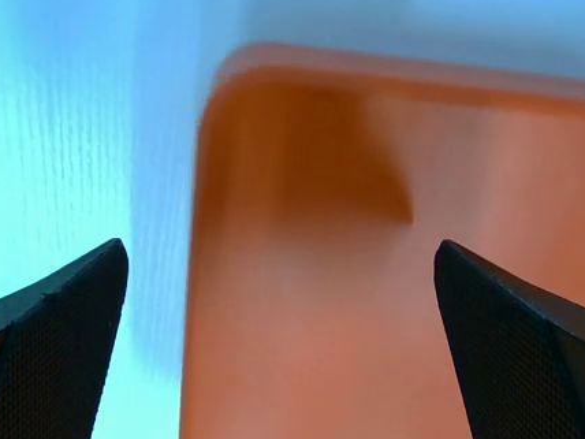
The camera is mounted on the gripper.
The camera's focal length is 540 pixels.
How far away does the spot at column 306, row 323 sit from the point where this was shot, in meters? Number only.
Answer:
0.176
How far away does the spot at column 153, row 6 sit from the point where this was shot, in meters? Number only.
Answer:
0.192
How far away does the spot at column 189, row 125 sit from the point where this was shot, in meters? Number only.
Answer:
0.211
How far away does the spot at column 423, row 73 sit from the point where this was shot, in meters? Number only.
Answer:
0.169
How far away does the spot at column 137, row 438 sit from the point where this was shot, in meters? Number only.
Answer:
0.270
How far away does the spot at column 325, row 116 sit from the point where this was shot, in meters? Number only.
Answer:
0.150
